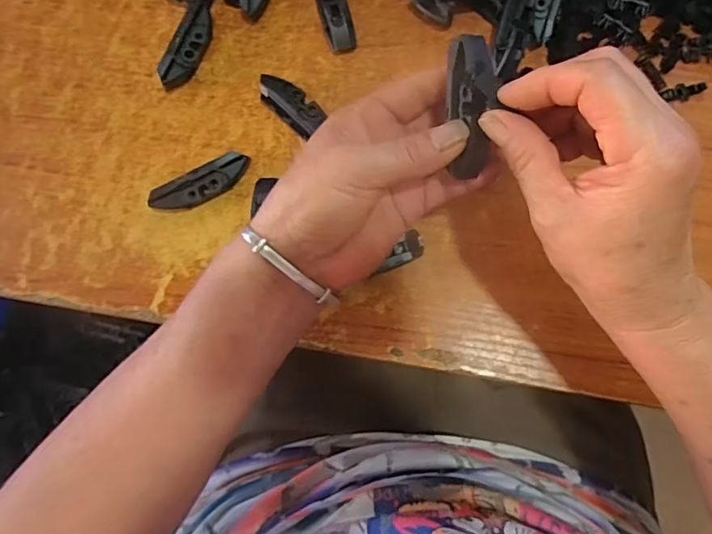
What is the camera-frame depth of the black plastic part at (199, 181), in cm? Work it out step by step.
Opposite edges: (150, 207), (250, 158)
Real size across the line of sight ≈ 7.7 cm
Size in the image = sqrt((250 - 150)^2 + (207 - 158)^2) = 111 px
Focal length ≈ 520 px
Depth = focal length * real size / size in the image = 520 * 7.7 / 111 = 36.1 cm
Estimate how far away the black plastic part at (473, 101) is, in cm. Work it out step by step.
Opposite edges: (472, 35), (472, 179)
Real size across the line of sight ≈ 7.2 cm
Size in the image = 179 - 35 = 144 px
Depth = focal length * real size / size in the image = 520 * 7.2 / 144 = 26.0 cm
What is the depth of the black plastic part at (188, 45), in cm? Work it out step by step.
Opposite edges: (210, 3), (164, 90)
Real size across the line of sight ≈ 7.2 cm
Size in the image = sqrt((210 - 164)^2 + (90 - 3)^2) = 98 px
Depth = focal length * real size / size in the image = 520 * 7.2 / 98 = 38.2 cm
